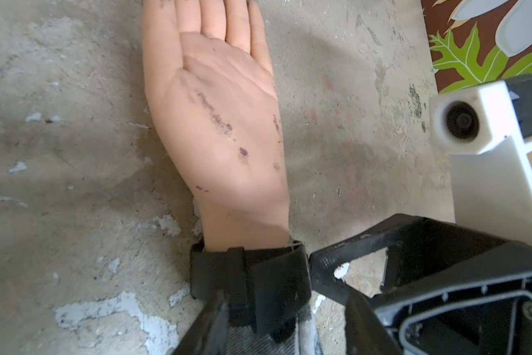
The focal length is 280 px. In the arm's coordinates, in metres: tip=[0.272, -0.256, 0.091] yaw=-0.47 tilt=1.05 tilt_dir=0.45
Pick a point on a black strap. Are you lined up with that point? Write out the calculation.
Black strap: at (263, 277)
Where the gripper would land if lowered vertically: (218, 292)
Offset right in the image: about 0.008 m
Offset up in the image: about 0.006 m
Image right, in the arm's axes = (cos(yaw), sin(yaw)) = (cos(-0.47), sin(-0.47)) = (0.892, -0.453)
Image up, in the arm's axes = (-sin(yaw), cos(yaw)) = (0.453, 0.892)
Move = offset right * image right + offset up * image up = 0.008 * (0.892, -0.453) + 0.006 * (0.453, 0.892) = (0.010, 0.002) m
Target = tip + move = (0.272, -0.256) + (0.010, 0.002) = (0.282, -0.254) m
Distance to move = sqrt(0.010^2 + 0.002^2) = 0.010 m
Lined up (within 0.02 m)? 0.010 < 0.02, so yes
